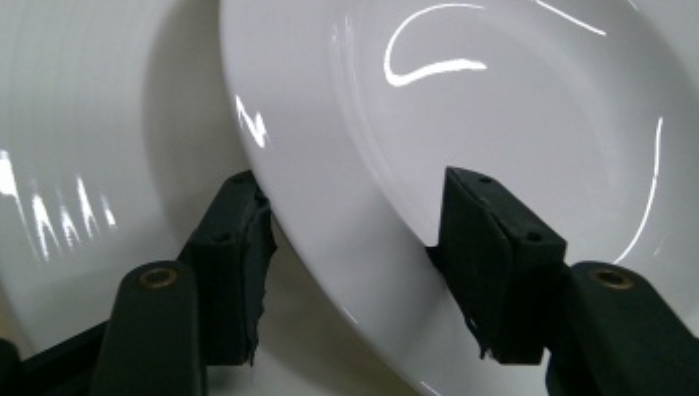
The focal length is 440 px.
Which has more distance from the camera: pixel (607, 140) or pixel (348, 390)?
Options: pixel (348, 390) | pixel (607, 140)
pixel (607, 140)
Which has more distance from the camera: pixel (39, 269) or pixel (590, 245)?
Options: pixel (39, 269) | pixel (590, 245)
pixel (590, 245)
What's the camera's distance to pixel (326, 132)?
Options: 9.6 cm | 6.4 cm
9.6 cm
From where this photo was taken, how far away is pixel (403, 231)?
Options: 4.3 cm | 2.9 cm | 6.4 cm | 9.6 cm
9.6 cm
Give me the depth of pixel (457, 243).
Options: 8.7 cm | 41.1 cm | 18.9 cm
8.7 cm
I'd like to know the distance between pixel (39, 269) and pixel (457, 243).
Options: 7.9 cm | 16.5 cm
7.9 cm
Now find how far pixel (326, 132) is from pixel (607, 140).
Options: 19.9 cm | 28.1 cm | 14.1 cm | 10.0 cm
14.1 cm
